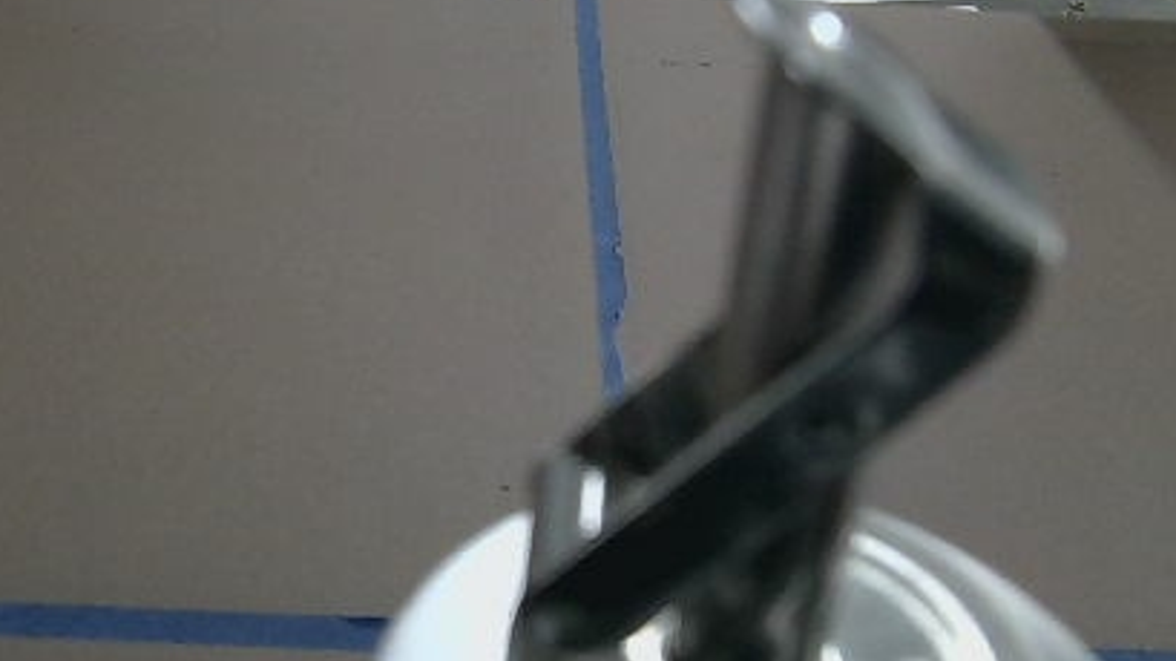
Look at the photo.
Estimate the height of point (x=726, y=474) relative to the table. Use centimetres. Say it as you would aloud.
fifteen centimetres
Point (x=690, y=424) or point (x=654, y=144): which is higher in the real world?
point (x=690, y=424)
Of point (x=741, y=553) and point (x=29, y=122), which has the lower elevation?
point (x=29, y=122)
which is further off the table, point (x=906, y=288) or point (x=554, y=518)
point (x=906, y=288)
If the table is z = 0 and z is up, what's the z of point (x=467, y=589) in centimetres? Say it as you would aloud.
ten centimetres
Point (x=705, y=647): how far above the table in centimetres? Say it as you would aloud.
twelve centimetres
